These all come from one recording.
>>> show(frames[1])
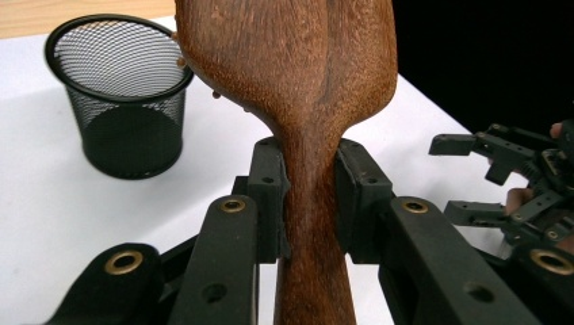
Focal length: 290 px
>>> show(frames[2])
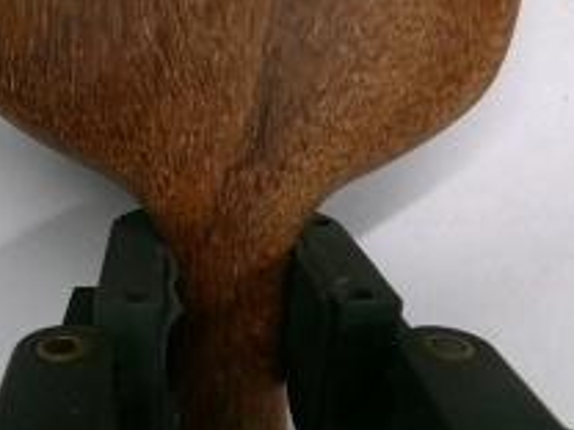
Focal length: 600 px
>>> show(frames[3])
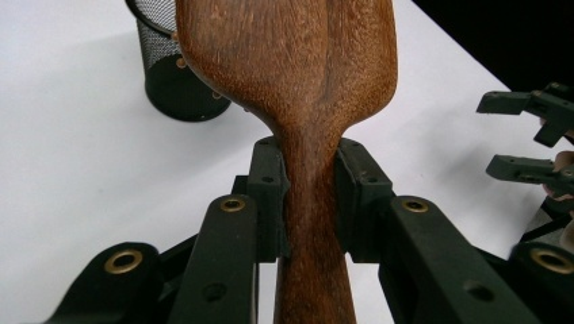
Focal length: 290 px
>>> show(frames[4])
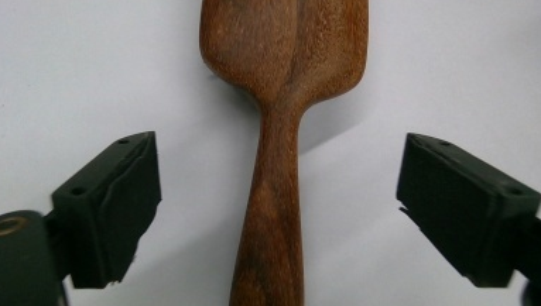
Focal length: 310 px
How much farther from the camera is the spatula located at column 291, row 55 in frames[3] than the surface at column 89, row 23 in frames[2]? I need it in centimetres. 3.1
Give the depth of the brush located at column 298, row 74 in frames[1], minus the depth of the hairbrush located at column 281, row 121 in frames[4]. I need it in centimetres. -3.2
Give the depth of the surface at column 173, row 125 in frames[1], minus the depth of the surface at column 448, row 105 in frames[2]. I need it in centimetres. 14.8
